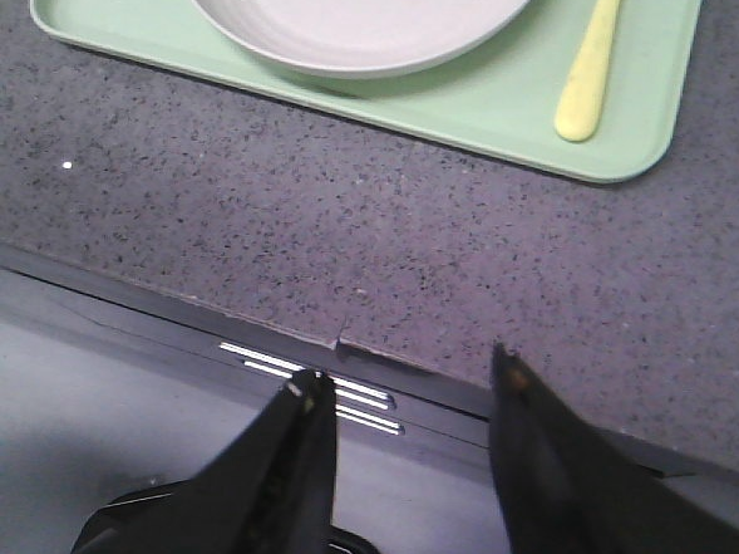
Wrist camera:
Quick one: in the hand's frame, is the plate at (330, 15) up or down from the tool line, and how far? up: 2.6 inches
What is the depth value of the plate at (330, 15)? about 14.3 inches
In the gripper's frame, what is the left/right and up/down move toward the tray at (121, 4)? left: 6.8 inches, up: 2.8 inches
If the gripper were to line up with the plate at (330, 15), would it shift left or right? left
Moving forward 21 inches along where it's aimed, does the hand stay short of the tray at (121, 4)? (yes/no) no
